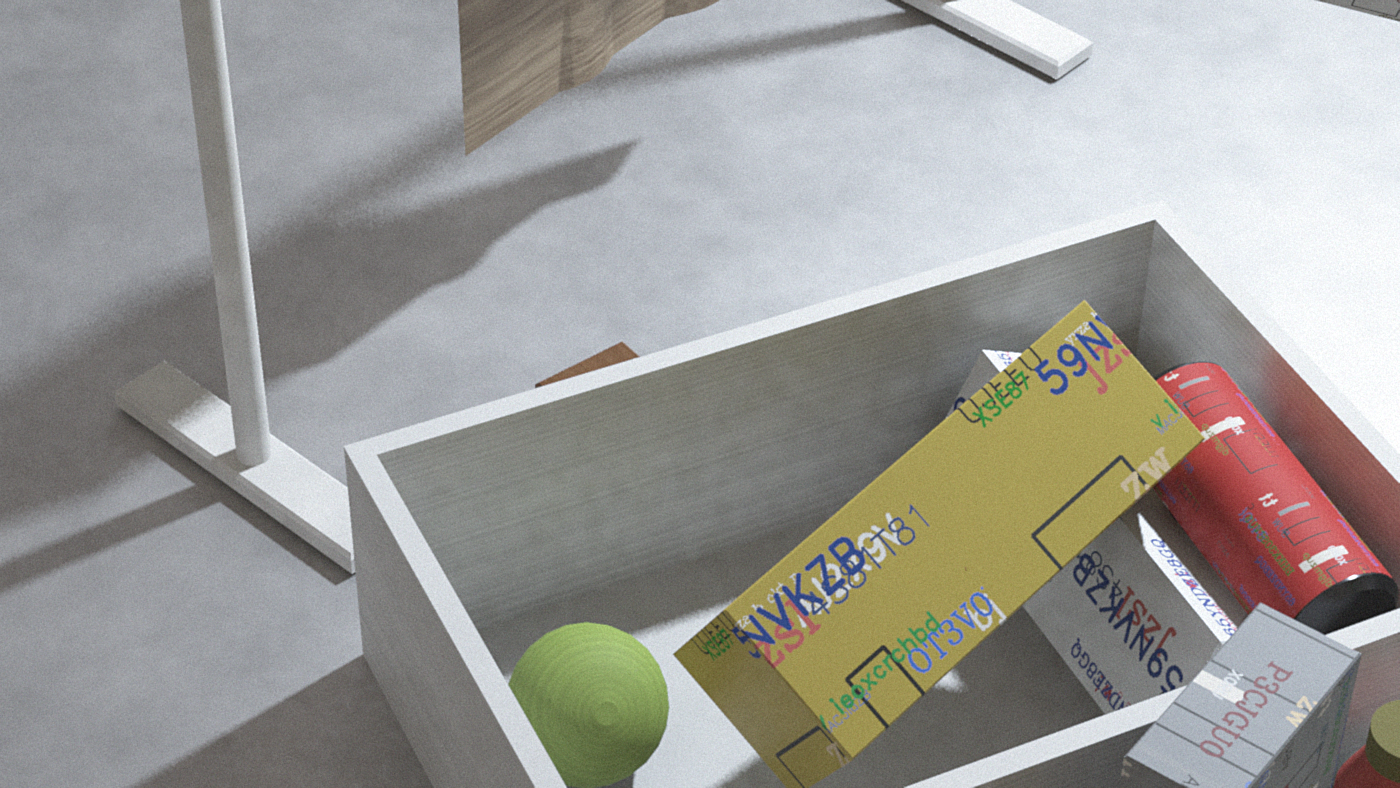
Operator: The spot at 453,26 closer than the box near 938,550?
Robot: Nope
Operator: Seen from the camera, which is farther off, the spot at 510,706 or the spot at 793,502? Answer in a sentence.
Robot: Of the spot at 510,706 and the spot at 793,502, the camera is farther from the spot at 793,502.
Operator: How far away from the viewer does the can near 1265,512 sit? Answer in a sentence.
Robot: The distance from the camera to the can near 1265,512 is 1.19 metres.
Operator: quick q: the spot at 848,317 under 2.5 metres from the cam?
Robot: Yep
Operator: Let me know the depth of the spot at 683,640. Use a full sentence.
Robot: The distance from the camera to the spot at 683,640 comes out to 1.29 metres.
